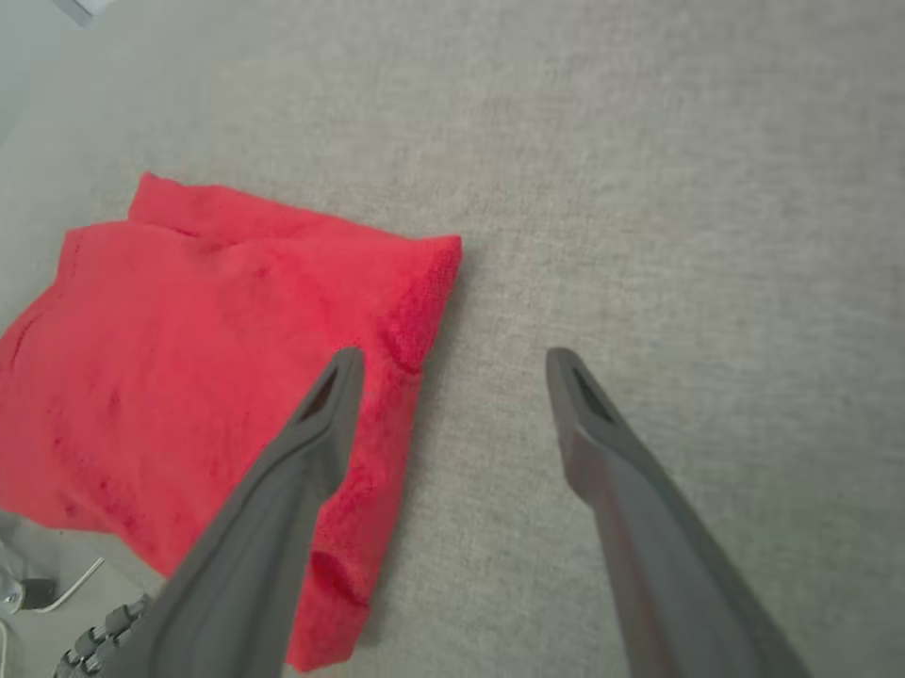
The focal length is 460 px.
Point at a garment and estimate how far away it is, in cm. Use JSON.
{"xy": [208, 357], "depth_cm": 17.0}
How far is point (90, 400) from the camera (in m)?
0.188
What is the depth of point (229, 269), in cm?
18.4
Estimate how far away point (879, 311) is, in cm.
11.5
